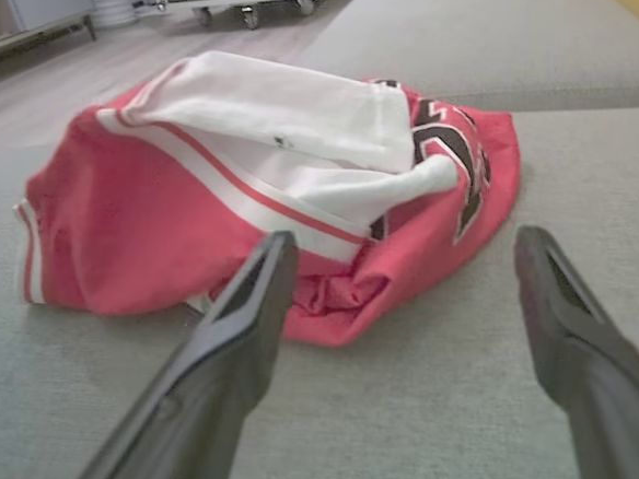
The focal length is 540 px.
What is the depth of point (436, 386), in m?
0.209
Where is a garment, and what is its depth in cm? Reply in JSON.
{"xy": [248, 147], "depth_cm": 22.3}
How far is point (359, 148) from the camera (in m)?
0.238
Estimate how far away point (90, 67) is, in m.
2.366
